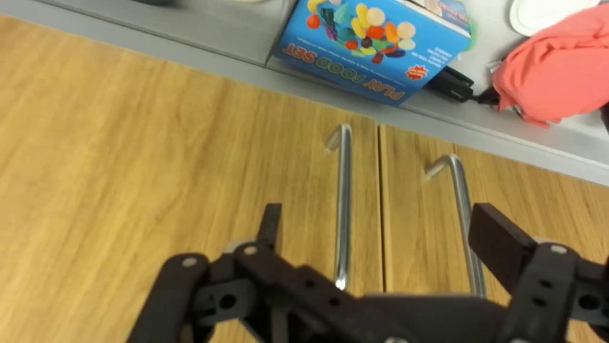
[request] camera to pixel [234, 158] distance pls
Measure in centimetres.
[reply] 20.9 cm.
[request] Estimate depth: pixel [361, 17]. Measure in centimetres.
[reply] 54.8 cm.
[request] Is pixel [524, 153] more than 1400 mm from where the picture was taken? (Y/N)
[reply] N.
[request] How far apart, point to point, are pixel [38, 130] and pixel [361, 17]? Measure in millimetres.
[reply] 485 mm.
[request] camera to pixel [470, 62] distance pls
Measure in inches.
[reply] 31.2 in.
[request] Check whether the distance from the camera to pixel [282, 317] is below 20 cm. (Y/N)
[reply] Y.
